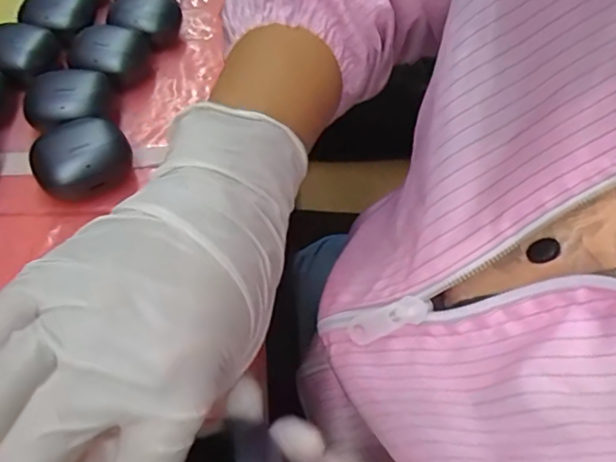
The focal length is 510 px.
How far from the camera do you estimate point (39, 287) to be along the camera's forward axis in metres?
0.16

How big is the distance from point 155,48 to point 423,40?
202mm

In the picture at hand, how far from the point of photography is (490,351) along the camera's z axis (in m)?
0.18

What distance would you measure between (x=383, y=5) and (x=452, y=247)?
139 millimetres

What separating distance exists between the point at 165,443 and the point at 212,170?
3.71 inches

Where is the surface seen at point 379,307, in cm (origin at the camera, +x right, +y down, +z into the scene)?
(2.7, 2.9, 20.0)

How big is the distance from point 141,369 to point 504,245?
12.3 cm

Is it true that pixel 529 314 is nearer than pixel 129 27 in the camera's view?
Yes

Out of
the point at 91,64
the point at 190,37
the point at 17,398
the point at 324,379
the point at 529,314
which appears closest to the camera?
the point at 17,398

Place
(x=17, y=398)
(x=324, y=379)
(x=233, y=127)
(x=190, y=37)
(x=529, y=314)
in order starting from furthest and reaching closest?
(x=190, y=37), (x=324, y=379), (x=233, y=127), (x=529, y=314), (x=17, y=398)

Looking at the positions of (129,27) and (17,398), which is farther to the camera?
(129,27)

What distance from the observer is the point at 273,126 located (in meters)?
0.21

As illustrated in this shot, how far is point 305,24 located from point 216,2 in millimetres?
226

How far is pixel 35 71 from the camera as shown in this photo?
341mm

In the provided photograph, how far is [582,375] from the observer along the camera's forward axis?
0.15 m

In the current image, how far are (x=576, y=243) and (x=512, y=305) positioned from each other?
30 millimetres

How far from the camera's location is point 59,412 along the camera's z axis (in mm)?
140

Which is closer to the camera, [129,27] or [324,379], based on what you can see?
[324,379]

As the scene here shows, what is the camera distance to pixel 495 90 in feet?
0.57

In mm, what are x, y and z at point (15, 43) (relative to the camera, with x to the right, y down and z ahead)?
(-206, -131, 338)

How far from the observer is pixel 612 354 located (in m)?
0.15

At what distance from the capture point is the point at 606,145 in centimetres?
18.0

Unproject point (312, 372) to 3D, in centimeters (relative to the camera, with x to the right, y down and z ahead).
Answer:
(0.2, 8.0, 30.1)
